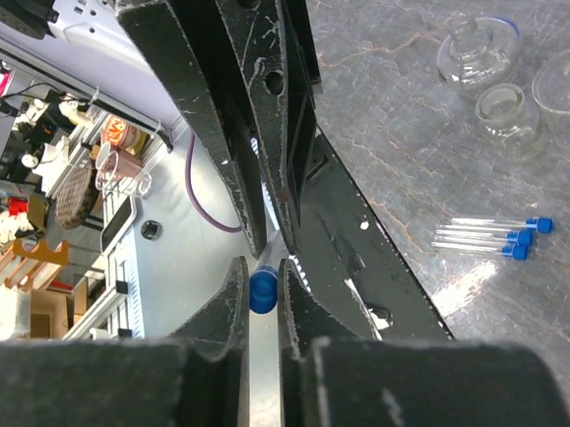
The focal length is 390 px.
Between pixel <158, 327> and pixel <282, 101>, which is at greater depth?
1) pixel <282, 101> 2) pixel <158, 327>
2
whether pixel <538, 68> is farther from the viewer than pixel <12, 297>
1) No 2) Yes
1
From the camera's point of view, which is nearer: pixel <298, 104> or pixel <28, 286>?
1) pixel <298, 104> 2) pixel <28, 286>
1
